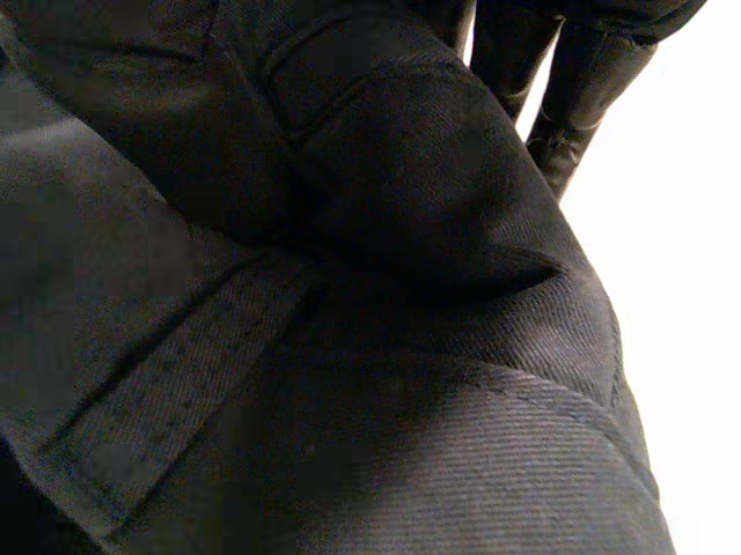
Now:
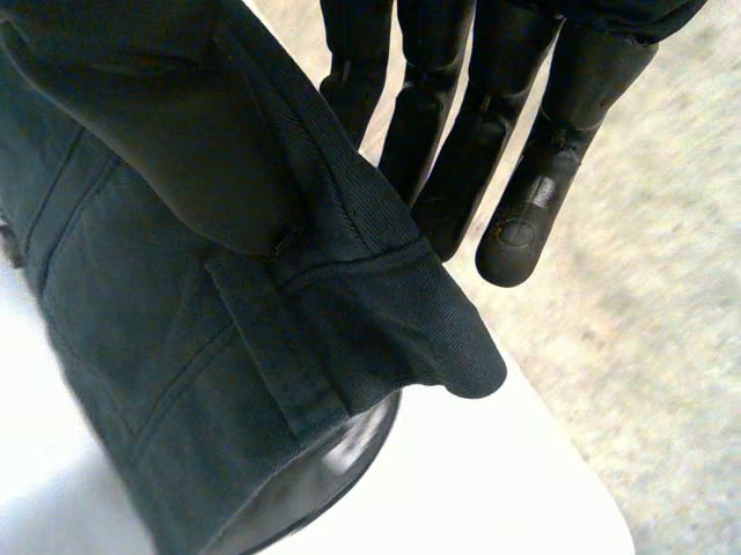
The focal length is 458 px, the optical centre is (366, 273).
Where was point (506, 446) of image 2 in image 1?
out of view
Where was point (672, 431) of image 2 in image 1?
out of view
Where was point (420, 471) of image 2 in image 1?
out of view
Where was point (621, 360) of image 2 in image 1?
out of view
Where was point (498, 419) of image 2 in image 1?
out of view
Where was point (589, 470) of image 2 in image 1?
out of view
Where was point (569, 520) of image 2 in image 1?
out of view
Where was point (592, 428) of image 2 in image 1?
out of view
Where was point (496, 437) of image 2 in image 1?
out of view
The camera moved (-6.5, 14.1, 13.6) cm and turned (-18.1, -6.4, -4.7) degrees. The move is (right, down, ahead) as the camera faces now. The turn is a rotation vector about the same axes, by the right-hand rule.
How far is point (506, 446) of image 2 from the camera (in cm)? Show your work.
Same point in image 1: out of view, so can't triangulate
Estimated depth ≈ 47.9 cm
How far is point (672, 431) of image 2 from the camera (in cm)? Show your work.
Same point in image 1: out of view, so can't triangulate
Estimated depth ≈ 55.0 cm
